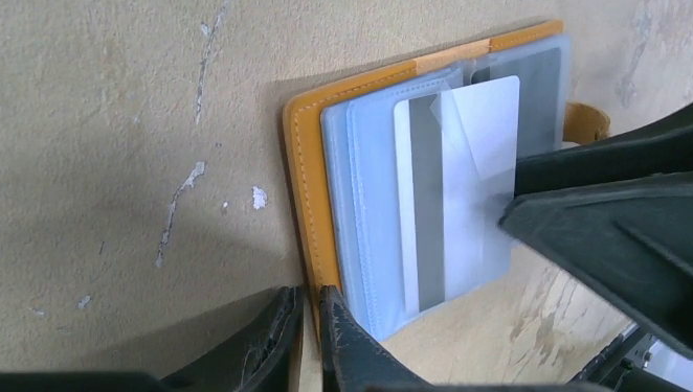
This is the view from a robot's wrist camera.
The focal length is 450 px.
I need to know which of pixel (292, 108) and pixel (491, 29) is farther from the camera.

pixel (491, 29)

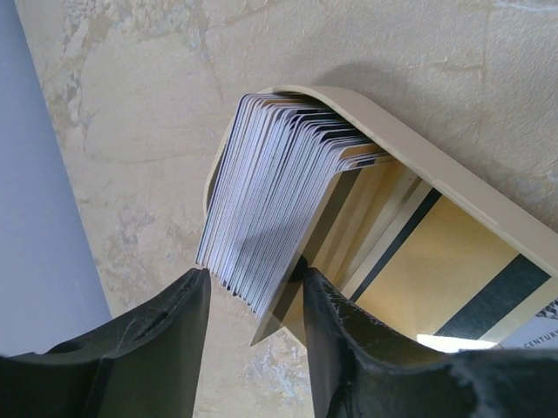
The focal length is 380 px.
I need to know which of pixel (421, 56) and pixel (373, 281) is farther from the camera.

pixel (373, 281)

